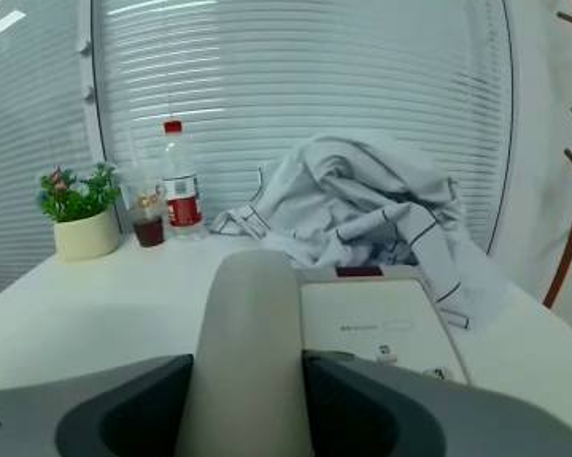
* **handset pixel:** <242, 311>
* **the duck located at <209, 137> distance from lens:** no duck visible
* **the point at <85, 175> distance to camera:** 43 cm
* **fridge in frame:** N
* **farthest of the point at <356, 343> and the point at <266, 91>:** the point at <266, 91>
